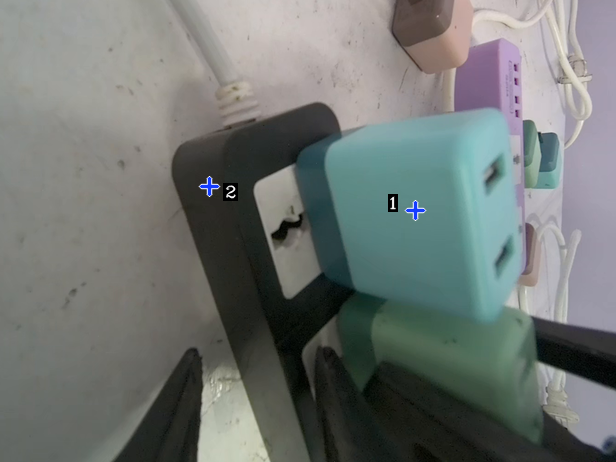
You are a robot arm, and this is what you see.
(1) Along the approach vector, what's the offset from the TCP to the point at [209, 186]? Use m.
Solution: ~0.015 m.
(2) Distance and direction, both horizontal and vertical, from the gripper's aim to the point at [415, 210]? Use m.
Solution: Right 0.033 m; up 0.055 m.
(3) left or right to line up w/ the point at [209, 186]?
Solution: Left.
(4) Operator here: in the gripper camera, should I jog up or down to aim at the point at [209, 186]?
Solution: Up.
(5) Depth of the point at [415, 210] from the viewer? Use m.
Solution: ~0.065 m.
